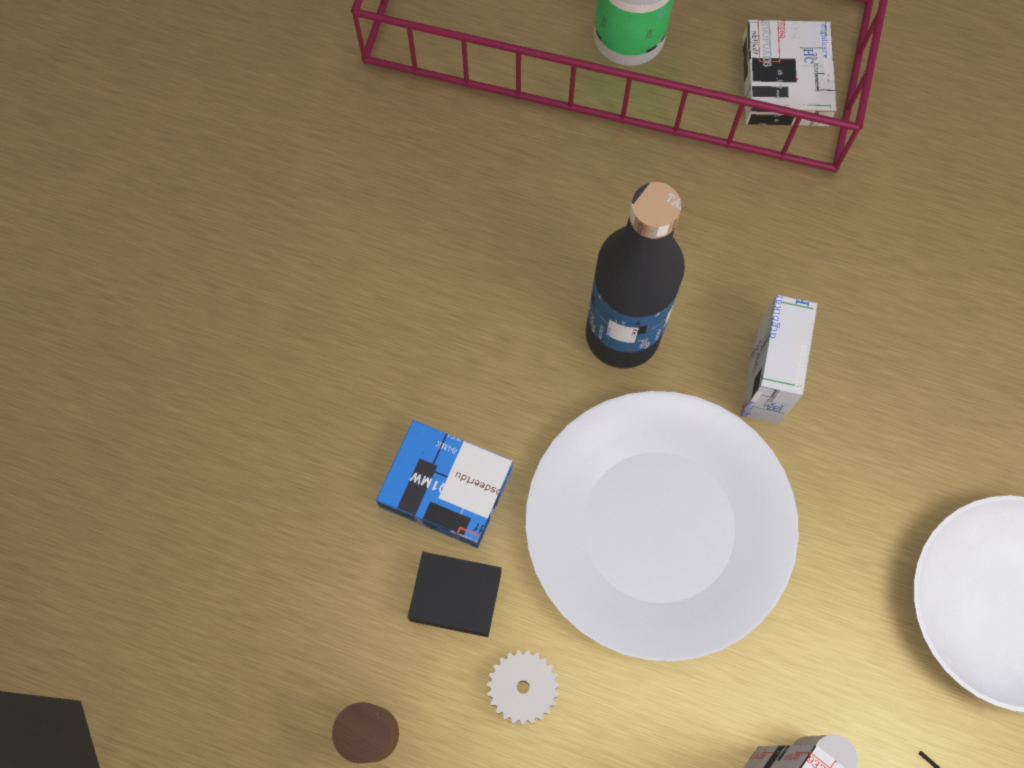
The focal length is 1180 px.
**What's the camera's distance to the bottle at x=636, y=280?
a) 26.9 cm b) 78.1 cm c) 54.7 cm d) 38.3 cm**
b)

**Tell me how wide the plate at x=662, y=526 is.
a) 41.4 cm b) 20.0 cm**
b)

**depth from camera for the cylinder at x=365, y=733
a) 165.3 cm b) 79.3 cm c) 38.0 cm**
b)

